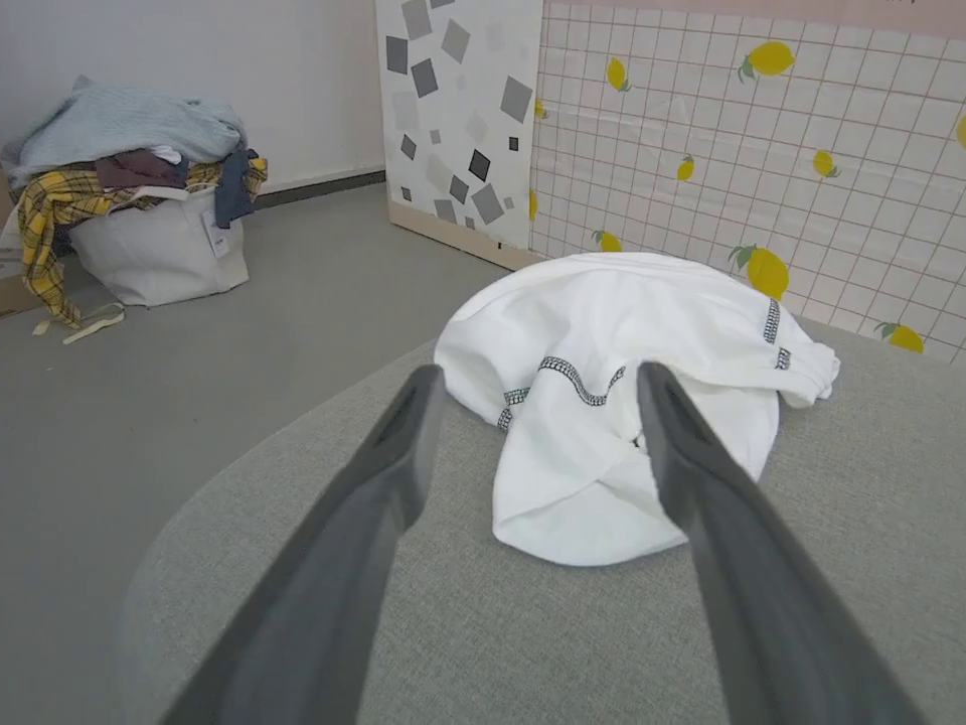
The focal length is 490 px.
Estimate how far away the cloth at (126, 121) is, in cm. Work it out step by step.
Real span ≈ 44.3 cm
Edges: (24, 135), (231, 108)
Span in pixels = sqrt((231 - 24)^2 + (135 - 108)^2) = 209 px
Depth = focal length * real span / span in pixels = 490 * 44.3 / 209 = 103.9 cm
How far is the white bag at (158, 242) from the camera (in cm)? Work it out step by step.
Real span ≈ 21.7 cm
Edges: (150, 210), (173, 301)
Span in pixels = sqrt((173 - 150)^2 + (301 - 210)^2) = 94 px
Depth = focal length * real span / span in pixels = 490 * 21.7 / 94 = 113.1 cm
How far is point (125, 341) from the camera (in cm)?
104.8
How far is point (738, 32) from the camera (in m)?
0.81
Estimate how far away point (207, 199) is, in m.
1.10
